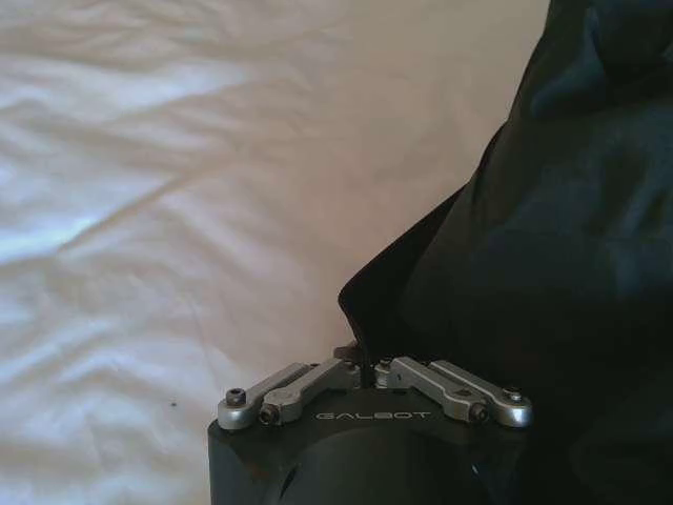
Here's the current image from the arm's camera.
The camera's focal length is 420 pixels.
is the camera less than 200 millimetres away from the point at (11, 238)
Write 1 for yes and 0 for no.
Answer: 0
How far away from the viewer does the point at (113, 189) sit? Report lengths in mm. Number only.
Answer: 295
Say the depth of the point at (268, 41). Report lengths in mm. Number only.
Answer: 401
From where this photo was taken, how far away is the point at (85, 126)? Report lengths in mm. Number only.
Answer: 331
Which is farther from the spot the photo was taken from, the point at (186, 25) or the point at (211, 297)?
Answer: point at (186, 25)
